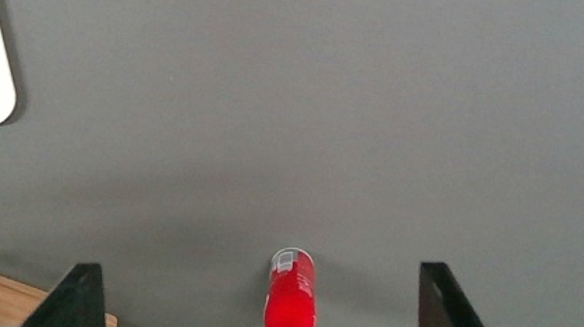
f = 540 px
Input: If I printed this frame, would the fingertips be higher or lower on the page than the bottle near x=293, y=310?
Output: higher
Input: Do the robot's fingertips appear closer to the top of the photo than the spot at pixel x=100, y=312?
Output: yes
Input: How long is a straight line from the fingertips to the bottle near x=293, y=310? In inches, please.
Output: roughly 15.6 inches
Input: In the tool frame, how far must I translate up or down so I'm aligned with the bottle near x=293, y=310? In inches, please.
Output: down: 8.1 inches
